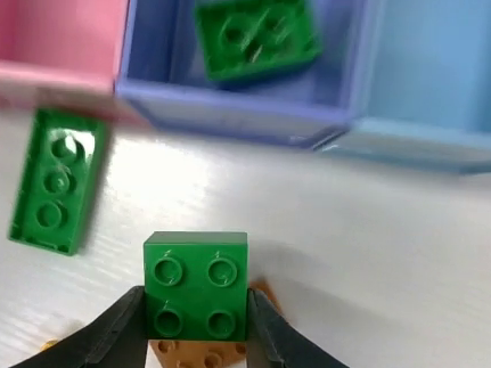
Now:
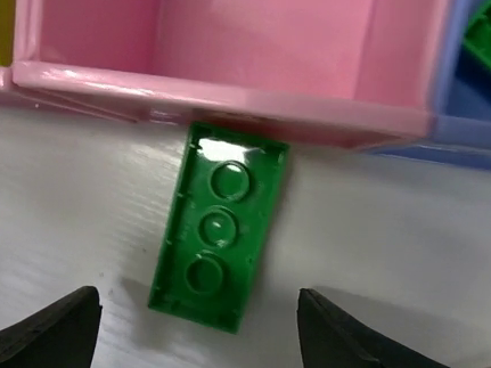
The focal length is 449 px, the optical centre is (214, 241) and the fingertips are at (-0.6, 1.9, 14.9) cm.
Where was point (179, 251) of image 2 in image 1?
[30, 198]
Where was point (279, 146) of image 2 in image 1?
[95, 125]
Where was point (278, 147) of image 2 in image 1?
[95, 126]
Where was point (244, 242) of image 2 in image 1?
[75, 192]
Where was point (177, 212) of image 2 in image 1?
[28, 170]
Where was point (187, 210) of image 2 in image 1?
[36, 169]
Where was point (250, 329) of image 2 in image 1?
[78, 251]
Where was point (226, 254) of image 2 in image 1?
[63, 200]
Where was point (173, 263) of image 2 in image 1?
[26, 207]
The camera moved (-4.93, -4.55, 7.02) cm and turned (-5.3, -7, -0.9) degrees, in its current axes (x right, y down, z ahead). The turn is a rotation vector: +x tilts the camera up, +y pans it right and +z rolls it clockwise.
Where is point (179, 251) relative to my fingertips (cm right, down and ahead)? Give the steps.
Same point in image 1: (30, 198)
Lens distortion: small
With the camera's turn undone = (30, 198) rotated by (5.3, 7, 0.9) degrees = (90, 156)
Parallax in y = 156 - 251 = -95 px
Pixels from centre = 156 - 241 = -85 px
Depth = (focal length * move down - pixels from centre * move ahead) / parallax = (449 * (-4.55) - (-85) * 7.02) / (-95) = (-2042.95 - (-596.7)) / (-95) = -1446.25 / (-95) = 15.2 cm
Right of the camera = (x - centre x) * depth / focal length = (179 - 214) * 15.2 / 449 = -1.2 cm
Down from the camera = (y - centre y) * depth / focal length = (251 - 241) * 15.2 / 449 = 0.3 cm
Offset = (right, down, depth) - fingertips = (-1.2, 0.3, 15.2) - (-0.6, 1.9, 14.9) = (-0.6, -1.6, 0.3) cm
Between the fingers? maybe
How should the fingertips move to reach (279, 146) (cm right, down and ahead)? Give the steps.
Same point in image 1: (95, 125)
Lens distortion: small
With the camera's turn undone = (95, 125) rotated by (5.3, 7, 0.9) degrees = (152, 81)
Parallax in x = 152 - 279 = -127 px
Pixels from centre = 152 - 214 = -62 px
Depth = (focal length * move right - pixels from centre * move ahead) / parallax = (449 * (-4.93) - (-62) * 7.02) / (-127) = (-2213.57 - (-435.24)) / (-127) = -1778.33 / (-127) = 14.0 cm
Right of the camera = (x - centre x) * depth / focal length = (279 - 214) * 14.0 / 449 = 2.0 cm
Down from the camera = (y - centre y) * depth / focal length = (146 - 241) * 14.0 / 449 = -3.0 cm
Offset = (right, down, depth) - fingertips = (2.0, -3.0, 14.0) - (-0.6, 1.9, 14.9) = (2.6, -4.9, -0.9) cm
Between the fingers? no
